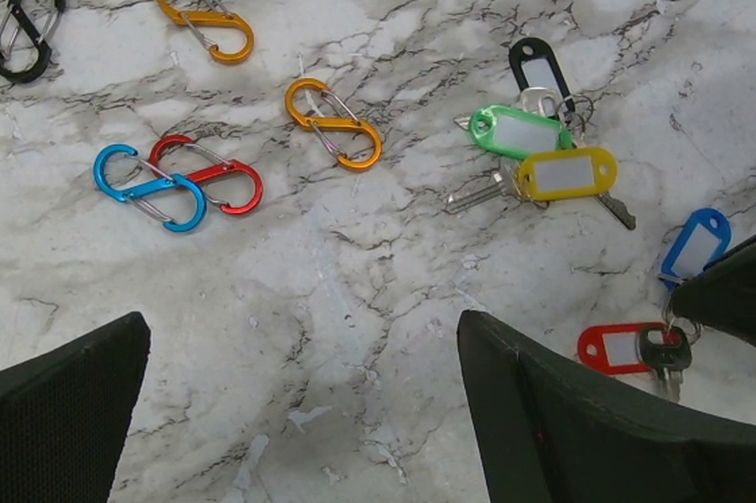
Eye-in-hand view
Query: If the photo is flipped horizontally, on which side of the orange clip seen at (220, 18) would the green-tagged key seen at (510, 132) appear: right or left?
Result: left
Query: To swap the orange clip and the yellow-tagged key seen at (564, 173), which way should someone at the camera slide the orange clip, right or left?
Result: right
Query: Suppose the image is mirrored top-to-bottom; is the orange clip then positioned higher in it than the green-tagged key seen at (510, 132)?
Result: no
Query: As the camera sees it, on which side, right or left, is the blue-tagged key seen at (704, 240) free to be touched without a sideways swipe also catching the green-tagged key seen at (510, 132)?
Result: right
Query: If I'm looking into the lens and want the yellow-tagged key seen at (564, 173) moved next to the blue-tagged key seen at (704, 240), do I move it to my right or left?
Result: left
